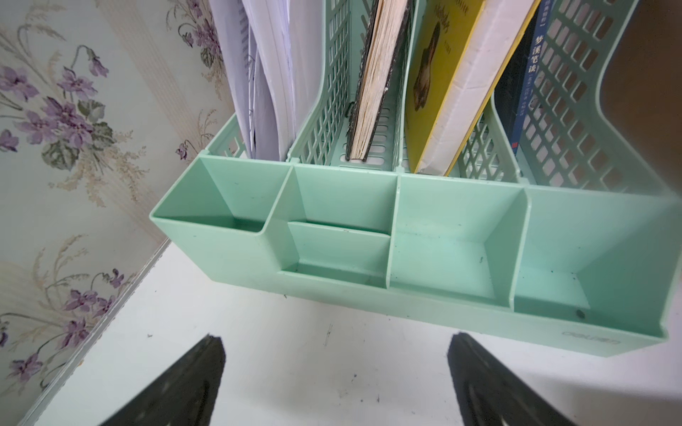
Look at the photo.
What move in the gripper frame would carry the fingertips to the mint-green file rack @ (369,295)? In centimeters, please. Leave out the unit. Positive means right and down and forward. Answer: 2.3, 4.3, 6.8
